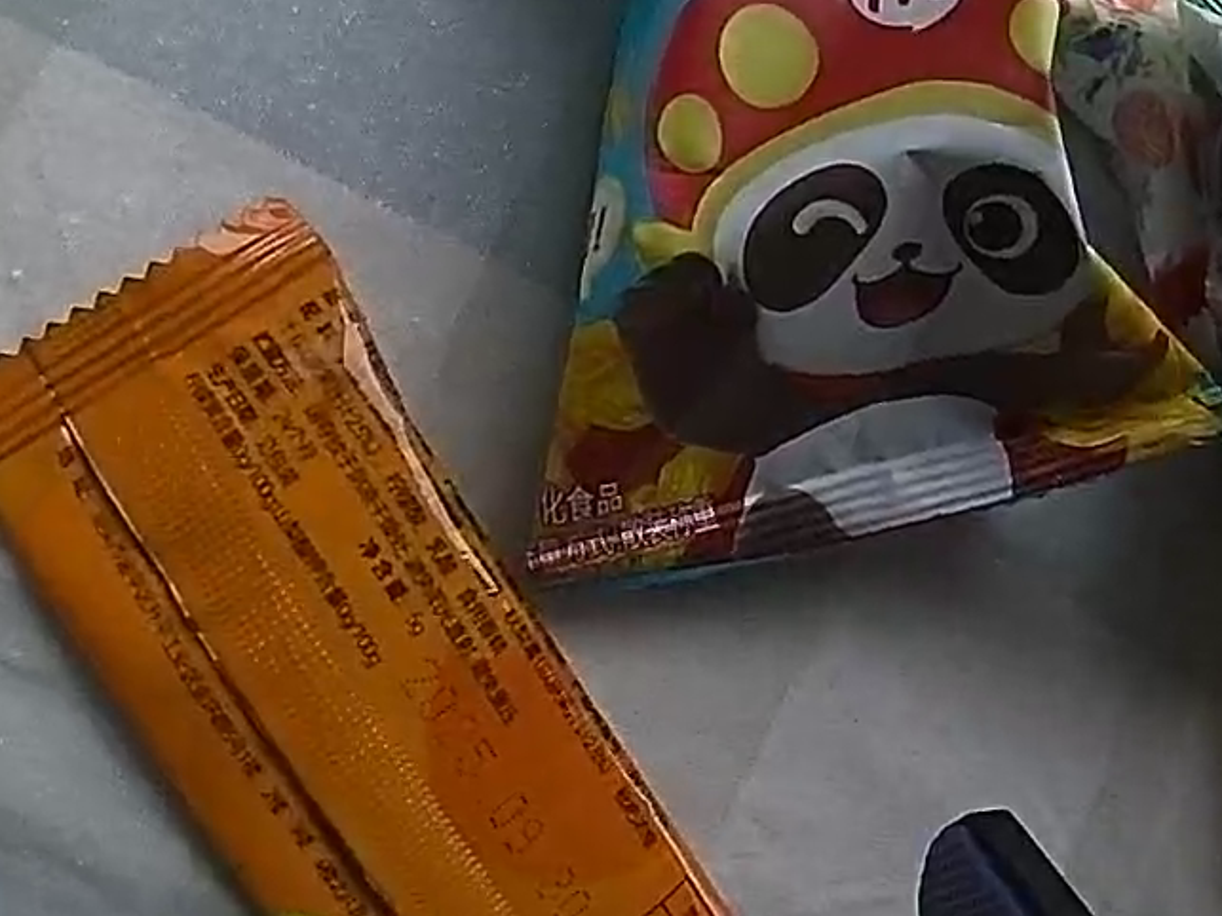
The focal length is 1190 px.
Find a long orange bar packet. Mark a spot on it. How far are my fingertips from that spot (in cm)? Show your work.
Where the fingertips would meet: pixel (451, 810), depth ≈ 13.1 cm
Long orange bar packet: pixel (206, 470), depth ≈ 11.6 cm
Forward = object depth - fingertip depth = 11.6 - 13.1 = -1.5 cm
Right of the fingertips ≈ -2.4 cm
Down from the fingertips ≈ -3.8 cm
Straight-line distance = √(forward² + right² + down²) = √((-1.5)² + (-2.4)² + (-3.8)²) = 4.7 cm
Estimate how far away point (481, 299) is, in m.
0.129
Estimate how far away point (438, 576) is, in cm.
11.9
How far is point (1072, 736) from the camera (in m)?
0.143
